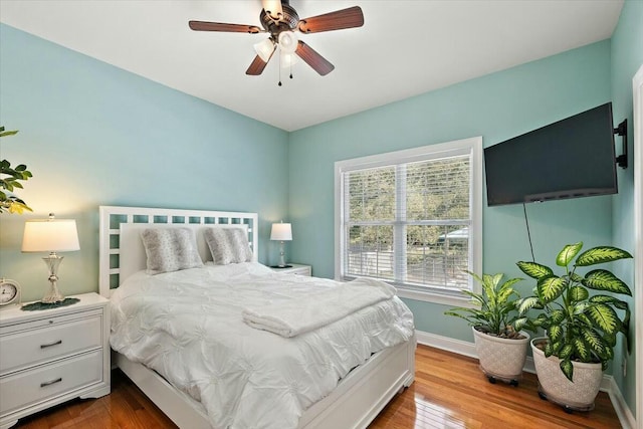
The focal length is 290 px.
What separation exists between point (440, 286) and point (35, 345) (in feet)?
11.0

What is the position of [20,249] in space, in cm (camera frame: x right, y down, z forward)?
(-228, 27, 221)

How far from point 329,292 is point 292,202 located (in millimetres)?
2524

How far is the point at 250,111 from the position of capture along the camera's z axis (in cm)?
375

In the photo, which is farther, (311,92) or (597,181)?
(311,92)

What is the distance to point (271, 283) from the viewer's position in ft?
8.39

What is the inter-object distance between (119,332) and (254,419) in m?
1.56

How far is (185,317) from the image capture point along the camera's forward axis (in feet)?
5.57

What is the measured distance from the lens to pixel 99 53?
8.23 ft

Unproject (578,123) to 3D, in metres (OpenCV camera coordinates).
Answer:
(1.74, -0.62, 1.97)

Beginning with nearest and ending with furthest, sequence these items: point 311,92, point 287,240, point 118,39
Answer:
1. point 118,39
2. point 311,92
3. point 287,240

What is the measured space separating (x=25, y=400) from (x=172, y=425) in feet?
3.12

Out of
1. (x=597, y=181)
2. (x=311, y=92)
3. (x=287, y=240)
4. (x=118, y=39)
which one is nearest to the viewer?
(x=597, y=181)

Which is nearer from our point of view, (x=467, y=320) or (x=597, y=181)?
(x=597, y=181)

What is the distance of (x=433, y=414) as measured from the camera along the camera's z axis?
6.43ft

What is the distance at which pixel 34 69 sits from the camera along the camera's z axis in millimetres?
2287

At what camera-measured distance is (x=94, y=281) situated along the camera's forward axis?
254cm

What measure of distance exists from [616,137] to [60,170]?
167 inches

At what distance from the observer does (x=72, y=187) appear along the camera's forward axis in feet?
8.03

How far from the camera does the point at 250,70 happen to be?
2252 mm

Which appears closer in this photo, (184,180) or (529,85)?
(529,85)

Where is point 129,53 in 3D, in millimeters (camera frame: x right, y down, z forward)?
(-1658, -1385, 2502)

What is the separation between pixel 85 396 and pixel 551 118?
13.9 ft
